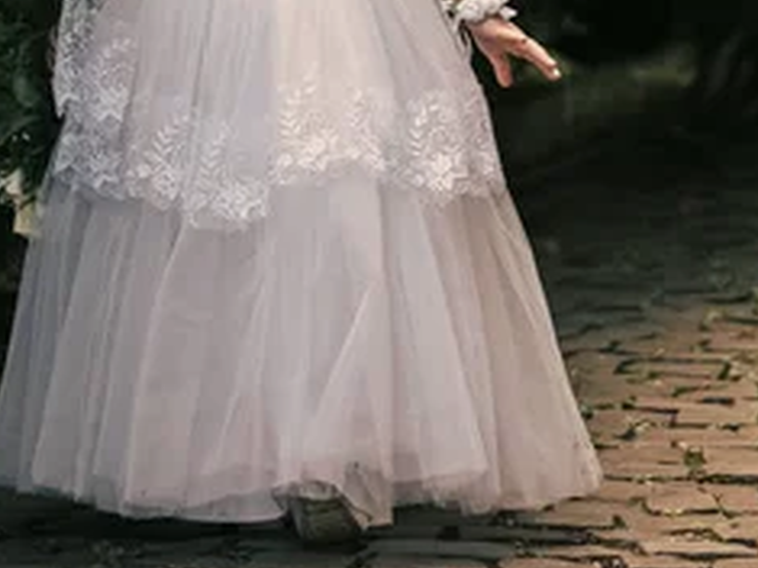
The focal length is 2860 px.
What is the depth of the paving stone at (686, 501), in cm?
594.9
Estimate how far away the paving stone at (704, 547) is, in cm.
555.5
